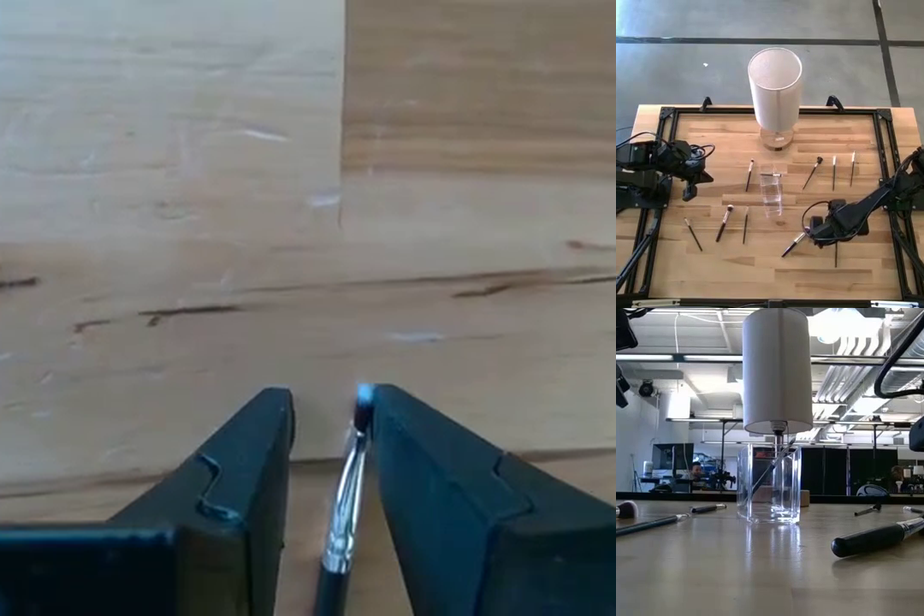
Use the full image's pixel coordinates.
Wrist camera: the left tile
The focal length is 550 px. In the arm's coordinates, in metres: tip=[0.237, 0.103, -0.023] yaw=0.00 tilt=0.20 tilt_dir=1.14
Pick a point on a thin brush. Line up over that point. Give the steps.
Thin brush: pixel (342, 512)
Going straight down, the gripper lands at: (339, 404)
Error right in the picture ~ 0.000 m
Error up in the picture ~ -0.019 m
Picture right, in the arm's axes = (cos(yaw), sin(yaw)) = (cos(0.00), sin(0.00)) = (1.000, 0.000)
Picture up, in the arm's axes = (-sin(yaw), cos(yaw)) = (0.000, 1.000)
Move = error right * picture right + error up * picture up = 0.000 * (1.000, 0.000) + (-0.019) * (0.000, 1.000) = (0.000, -0.019) m
Target = tip + move = (0.237, 0.103) + (0.000, -0.019) = (0.237, 0.084) m
Distance to move = sqrt(0.000**2 + (-0.019)**2) = 0.019 m
Lined up before moving (within 0.02 m)? 0.019 < 0.02, so yes
